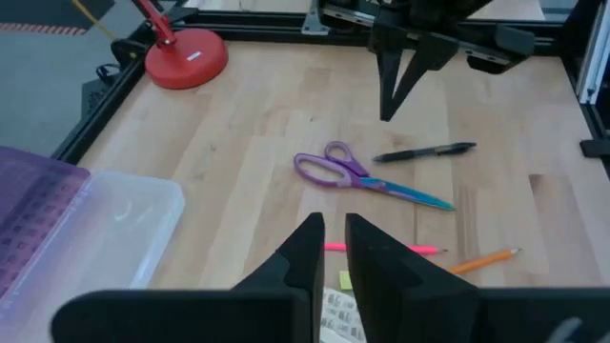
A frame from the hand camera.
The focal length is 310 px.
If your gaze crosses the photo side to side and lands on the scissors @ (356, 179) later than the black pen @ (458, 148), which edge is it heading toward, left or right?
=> Left
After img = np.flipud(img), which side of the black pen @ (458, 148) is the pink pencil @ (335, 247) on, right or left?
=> Left
